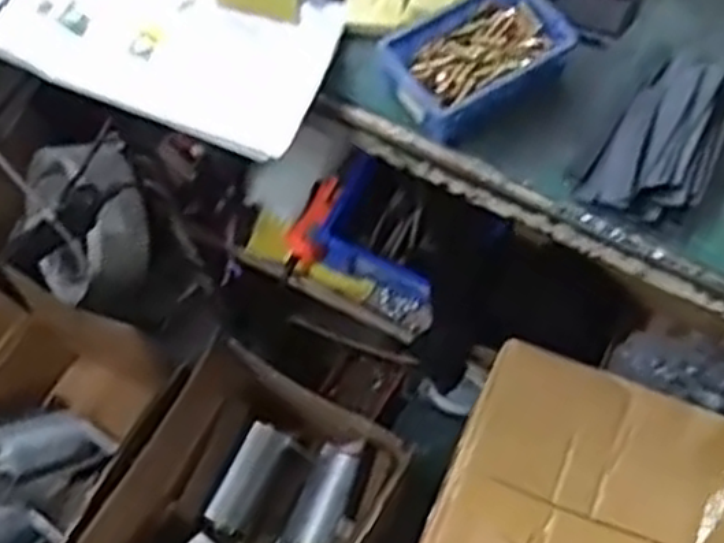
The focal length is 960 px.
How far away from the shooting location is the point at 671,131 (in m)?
0.77

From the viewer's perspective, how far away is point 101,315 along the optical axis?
1490mm

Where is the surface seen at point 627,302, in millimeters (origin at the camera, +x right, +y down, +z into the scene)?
(332, 40, 1177)

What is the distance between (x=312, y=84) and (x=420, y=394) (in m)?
0.75

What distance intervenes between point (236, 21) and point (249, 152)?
0.15 m

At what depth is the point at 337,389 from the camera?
1.50 meters

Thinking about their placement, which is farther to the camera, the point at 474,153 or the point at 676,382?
the point at 676,382

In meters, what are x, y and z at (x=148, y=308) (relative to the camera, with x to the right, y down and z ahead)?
(-0.327, 0.059, 1.520)

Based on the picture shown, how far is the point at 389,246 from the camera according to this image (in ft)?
3.90

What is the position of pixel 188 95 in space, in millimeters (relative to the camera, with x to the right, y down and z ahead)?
(-145, -148, 837)

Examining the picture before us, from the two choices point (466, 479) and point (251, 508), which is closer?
point (466, 479)

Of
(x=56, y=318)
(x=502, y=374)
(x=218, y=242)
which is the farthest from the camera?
(x=56, y=318)

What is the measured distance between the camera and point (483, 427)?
0.88 metres

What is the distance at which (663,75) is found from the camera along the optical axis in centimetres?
81.7

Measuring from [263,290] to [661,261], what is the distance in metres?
0.82

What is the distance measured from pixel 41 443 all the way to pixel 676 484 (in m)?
0.90

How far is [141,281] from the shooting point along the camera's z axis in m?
1.47

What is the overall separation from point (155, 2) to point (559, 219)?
41.3 centimetres

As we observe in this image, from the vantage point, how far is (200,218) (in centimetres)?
126.4

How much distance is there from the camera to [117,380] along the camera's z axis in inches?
60.56

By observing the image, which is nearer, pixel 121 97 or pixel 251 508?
pixel 121 97

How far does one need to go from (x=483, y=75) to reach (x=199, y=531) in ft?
2.70

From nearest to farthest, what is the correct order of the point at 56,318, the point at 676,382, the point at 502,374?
the point at 502,374, the point at 676,382, the point at 56,318
